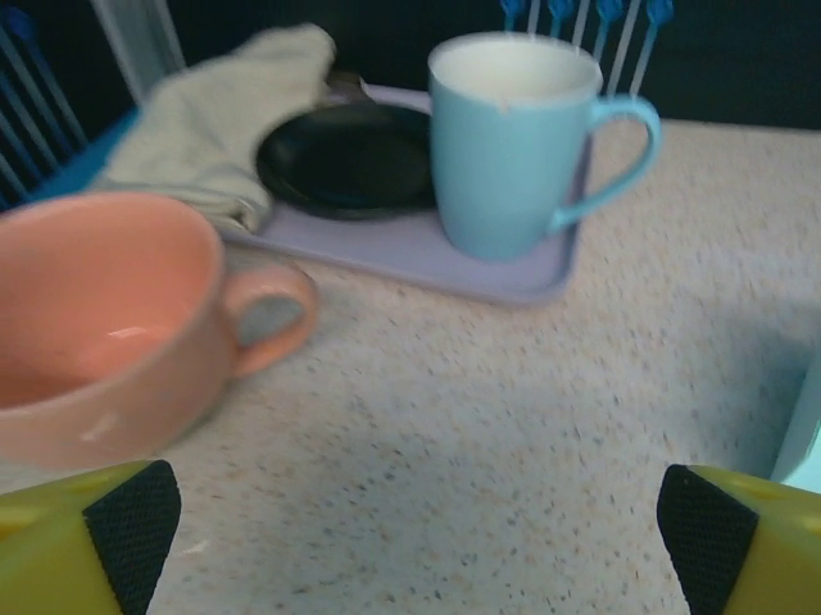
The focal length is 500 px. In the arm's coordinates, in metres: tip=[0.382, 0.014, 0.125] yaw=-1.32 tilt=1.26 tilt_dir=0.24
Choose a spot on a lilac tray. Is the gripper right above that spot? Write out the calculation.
Lilac tray: at (385, 251)
Spot straight below the gripper: below the picture
Error right in the picture ≈ -0.018 m
Error up in the picture ≈ 0.200 m
Picture right, in the arm's axes = (cos(yaw), sin(yaw)) = (cos(-1.32), sin(-1.32)) = (0.248, -0.969)
Picture up, in the arm's axes = (-sin(yaw), cos(yaw)) = (0.969, 0.248)
Move = error right * picture right + error up * picture up = -0.018 * (0.248, -0.969) + 0.200 * (0.969, 0.248) = (0.189, 0.067) m
New position = tip + move = (0.382, 0.014) + (0.189, 0.067) = (0.571, 0.081) m
Distance to move = sqrt(0.189^2 + 0.067^2) = 0.201 m
Lined up (within 0.02 m)? 0.201 >= 0.02, so no
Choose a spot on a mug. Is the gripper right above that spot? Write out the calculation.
Mug: at (515, 141)
Spot straight below the gripper: below the picture
Error right in the picture ≈ 0.045 m
Error up in the picture ≈ 0.174 m
Picture right, in the arm's axes = (cos(yaw), sin(yaw)) = (cos(-1.32), sin(-1.32)) = (0.248, -0.969)
Picture up, in the arm's axes = (-sin(yaw), cos(yaw)) = (0.969, 0.248)
Move = error right * picture right + error up * picture up = 0.045 * (0.248, -0.969) + 0.174 * (0.969, 0.248) = (0.180, 0.000) m
New position = tip + move = (0.382, 0.014) + (0.180, 0.000) = (0.562, 0.014) m
Distance to move = sqrt(0.180^2 + 0.000^2) = 0.180 m
Lined up (within 0.02 m)? 0.180 >= 0.02, so no
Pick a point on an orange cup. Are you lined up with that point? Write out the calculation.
Orange cup: at (103, 320)
Spot straight below the gripper: below the picture
Error right in the picture ≈ -0.144 m
Error up in the picture ≈ 0.114 m
Picture right, in the arm's axes = (cos(yaw), sin(yaw)) = (cos(-1.32), sin(-1.32)) = (0.248, -0.969)
Picture up, in the arm's axes = (-sin(yaw), cos(yaw)) = (0.969, 0.248)
Move = error right * picture right + error up * picture up = -0.144 * (0.248, -0.969) + 0.114 * (0.969, 0.248) = (0.075, 0.168) m
New position = tip + move = (0.382, 0.014) + (0.075, 0.168) = (0.457, 0.182) m
Distance to move = sqrt(0.075^2 + 0.168^2) = 0.184 m
Lined up (within 0.02 m)? 0.184 >= 0.02, so no
